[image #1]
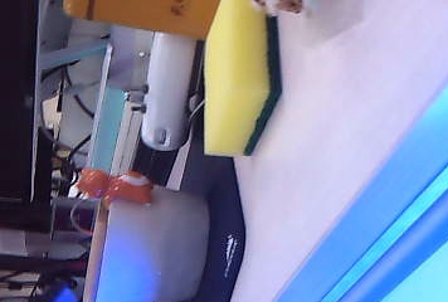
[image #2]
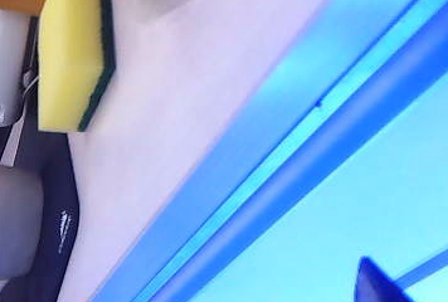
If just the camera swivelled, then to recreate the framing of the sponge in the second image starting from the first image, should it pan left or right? Right.
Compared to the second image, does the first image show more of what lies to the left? Yes.
